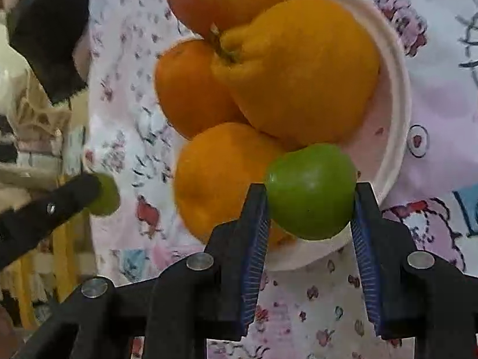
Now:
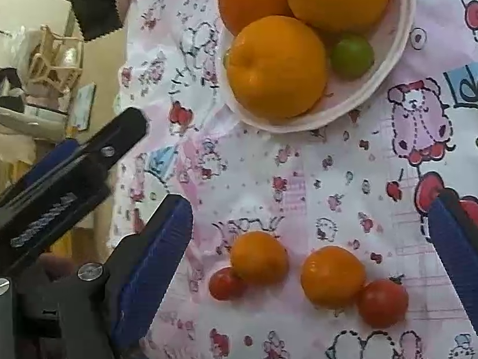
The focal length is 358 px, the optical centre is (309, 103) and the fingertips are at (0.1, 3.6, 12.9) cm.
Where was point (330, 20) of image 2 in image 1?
[291, 130]
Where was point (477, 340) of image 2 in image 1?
out of view
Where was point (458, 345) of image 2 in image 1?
out of view
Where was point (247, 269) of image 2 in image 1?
out of view
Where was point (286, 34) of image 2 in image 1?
[235, 159]
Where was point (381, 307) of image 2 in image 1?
out of view
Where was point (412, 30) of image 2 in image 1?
[409, 130]
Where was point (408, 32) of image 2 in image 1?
[404, 134]
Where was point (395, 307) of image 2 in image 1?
out of view
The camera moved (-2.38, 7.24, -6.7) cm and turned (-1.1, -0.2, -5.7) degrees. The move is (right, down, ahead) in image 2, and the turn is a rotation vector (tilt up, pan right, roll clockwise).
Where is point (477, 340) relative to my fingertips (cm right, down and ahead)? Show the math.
Same point in image 1: out of view, so can't triangulate
Estimated depth ≈ 16.4 cm
Right of the camera ≈ 10.2 cm
Down from the camera ≈ 14.4 cm
From the fingertips = (right, down, depth) - fingertips = (10.2, 14.4, 16.4) - (0.1, 3.6, 12.9) = (10.1, 10.8, 3.5) cm
Between the fingers? no
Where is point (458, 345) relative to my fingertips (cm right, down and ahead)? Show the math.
Same point in image 1: out of view, so can't triangulate
Estimated depth ≈ 16.9 cm
Right of the camera ≈ 9.2 cm
Down from the camera ≈ 14.9 cm
From the fingertips = (right, down, depth) - fingertips = (9.2, 14.9, 16.9) - (0.1, 3.6, 12.9) = (9.1, 11.3, 4.0) cm
Between the fingers? no
